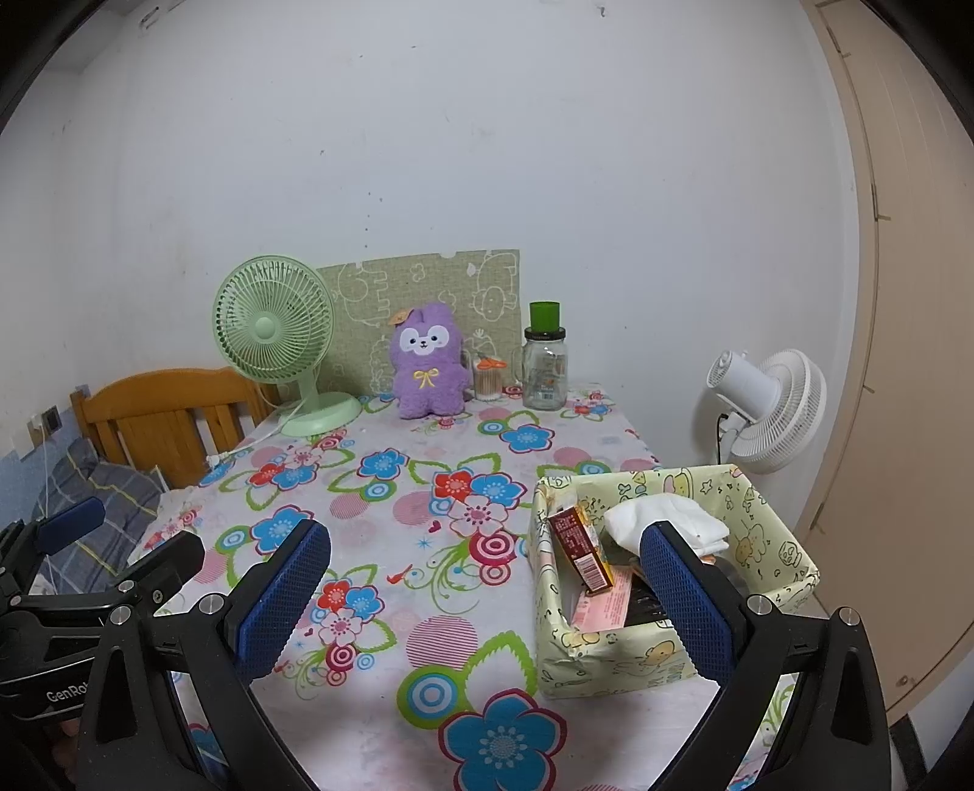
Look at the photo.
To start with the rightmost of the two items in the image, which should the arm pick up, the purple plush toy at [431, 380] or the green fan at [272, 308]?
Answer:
The purple plush toy.
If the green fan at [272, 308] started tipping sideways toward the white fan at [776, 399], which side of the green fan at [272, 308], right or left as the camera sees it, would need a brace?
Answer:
Right.
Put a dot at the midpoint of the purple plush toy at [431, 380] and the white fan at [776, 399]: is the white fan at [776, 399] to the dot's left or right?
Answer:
Right.
